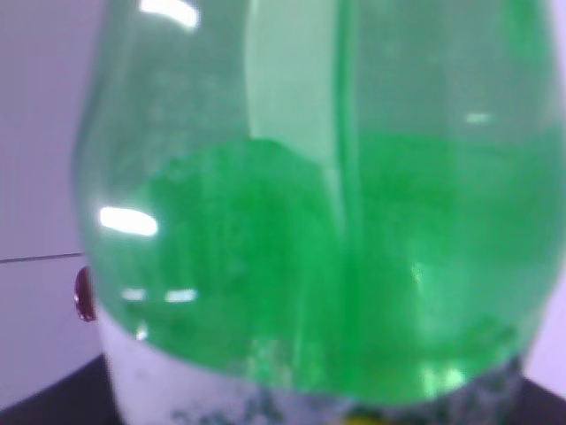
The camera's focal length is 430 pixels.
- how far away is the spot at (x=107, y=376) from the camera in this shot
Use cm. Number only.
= 7.3
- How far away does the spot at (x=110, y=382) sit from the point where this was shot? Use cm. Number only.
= 7.1
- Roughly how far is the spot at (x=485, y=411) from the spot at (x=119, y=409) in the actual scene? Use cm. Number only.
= 5.3
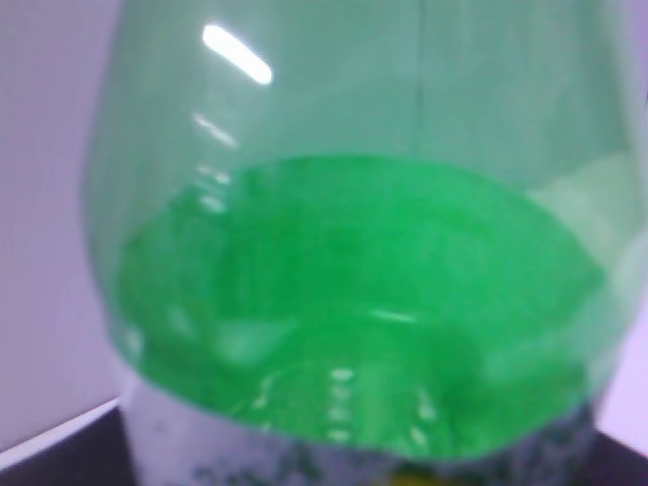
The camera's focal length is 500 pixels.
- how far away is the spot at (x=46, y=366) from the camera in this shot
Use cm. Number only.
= 25.3
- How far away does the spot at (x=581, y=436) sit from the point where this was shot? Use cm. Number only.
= 7.4
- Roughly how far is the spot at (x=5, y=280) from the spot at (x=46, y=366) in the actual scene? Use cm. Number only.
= 4.7
